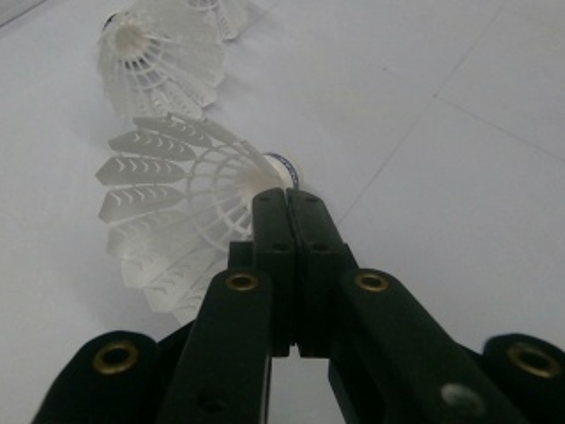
Question: In this picture, how far from the camera is the spot at (304, 334)?
(1) 82 millimetres (2) 48 millimetres (3) 142 millimetres (4) 28 millimetres
Answer: 1

Question: In this picture, how far from the camera is the spot at (564, 108)?
(1) 102 millimetres (2) 69 millimetres (3) 227 millimetres (4) 153 millimetres
Answer: 3

Question: In this picture, how far from the camera is the spot at (355, 32)?
(1) 631 millimetres (2) 395 millimetres (3) 247 millimetres (4) 1009 millimetres
Answer: 3

Question: In this picture, how far from the camera is the spot at (94, 258)?
(1) 86 millimetres (2) 317 millimetres (3) 165 millimetres
Answer: 3

Question: In this picture, how far from the camera is the spot at (64, 317)?
(1) 153 millimetres (2) 308 millimetres
Answer: 1

Question: In this picture, how far from the camera is the spot at (532, 154)?
(1) 62 millimetres (2) 114 millimetres (3) 210 millimetres
Answer: 3

Question: Measure the spot at (355, 32) to the spot at (64, 317), straight line.
(1) 229 millimetres (2) 114 millimetres (3) 461 millimetres (4) 56 millimetres
Answer: 1

